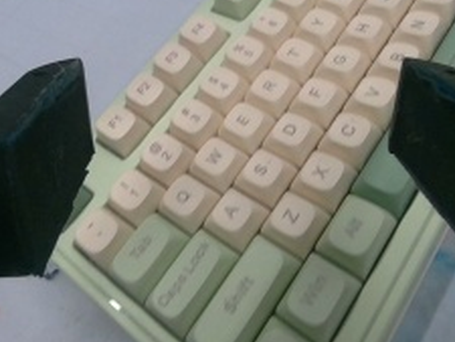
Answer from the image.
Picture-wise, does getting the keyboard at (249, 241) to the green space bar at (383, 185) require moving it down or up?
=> up
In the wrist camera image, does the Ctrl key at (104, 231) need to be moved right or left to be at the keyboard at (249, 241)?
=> right
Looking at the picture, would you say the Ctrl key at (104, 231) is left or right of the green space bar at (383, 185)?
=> left
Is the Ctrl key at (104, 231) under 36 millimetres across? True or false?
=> true
